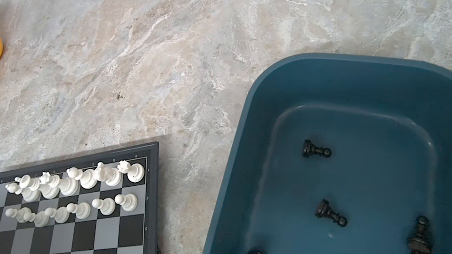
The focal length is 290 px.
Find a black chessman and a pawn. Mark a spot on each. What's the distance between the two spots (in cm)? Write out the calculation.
Black chessman: pixel (325, 211), depth ~ 24.1 cm
Pawn: pixel (126, 200), depth ~ 28.1 cm
Difference in the image plane ~ 17.9 cm
Depth difference = 28.1 - 24.1 = 4.0 cm
Straight-line distance = sqrt(difference in the image plane**2 + depth difference**2) = sqrt(17.9**2 + 4.0**2) = 18.3 cm
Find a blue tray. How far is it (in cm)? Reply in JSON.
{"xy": [405, 122], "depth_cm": 25.3}
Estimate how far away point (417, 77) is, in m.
0.215
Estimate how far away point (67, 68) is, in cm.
43.7
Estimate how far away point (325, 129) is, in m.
0.276
